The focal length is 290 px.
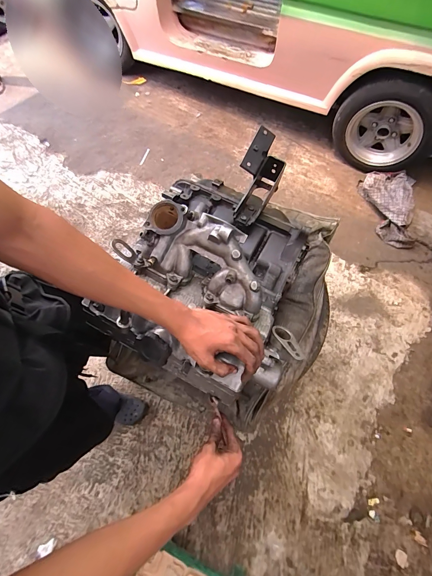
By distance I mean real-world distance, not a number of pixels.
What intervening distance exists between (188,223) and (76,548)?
17.95 inches

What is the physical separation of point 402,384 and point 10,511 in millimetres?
1488

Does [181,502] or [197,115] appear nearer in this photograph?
[181,502]

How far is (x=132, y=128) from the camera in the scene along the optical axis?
5.609ft

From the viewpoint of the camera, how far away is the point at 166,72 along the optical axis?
5.960ft

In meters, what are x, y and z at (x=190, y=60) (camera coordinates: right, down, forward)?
(-0.143, -1.295, 1.553)

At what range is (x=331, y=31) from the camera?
1177mm

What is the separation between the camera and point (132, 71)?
1.835 m

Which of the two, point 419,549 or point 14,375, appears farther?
point 419,549

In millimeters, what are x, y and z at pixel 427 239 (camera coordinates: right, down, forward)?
(1046, -248, 1415)

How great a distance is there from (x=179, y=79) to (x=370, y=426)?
2160 mm

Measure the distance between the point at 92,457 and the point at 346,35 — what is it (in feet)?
6.483

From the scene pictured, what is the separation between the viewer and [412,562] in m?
0.992

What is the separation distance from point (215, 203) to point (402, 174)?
1.314 meters

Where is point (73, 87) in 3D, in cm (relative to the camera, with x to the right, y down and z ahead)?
(-91.7, -129.3, 179.0)

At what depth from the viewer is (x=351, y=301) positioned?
1348 mm

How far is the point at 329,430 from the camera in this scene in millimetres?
1175

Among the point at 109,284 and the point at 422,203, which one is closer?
the point at 109,284

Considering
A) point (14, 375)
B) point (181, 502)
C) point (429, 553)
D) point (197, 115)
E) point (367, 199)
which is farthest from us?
point (197, 115)

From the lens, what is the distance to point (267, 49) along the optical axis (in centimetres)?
146.9

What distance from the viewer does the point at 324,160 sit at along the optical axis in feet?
5.373

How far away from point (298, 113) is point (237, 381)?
1.706 meters

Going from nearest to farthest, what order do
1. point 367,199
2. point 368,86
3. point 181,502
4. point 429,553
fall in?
point 181,502 < point 429,553 < point 368,86 < point 367,199
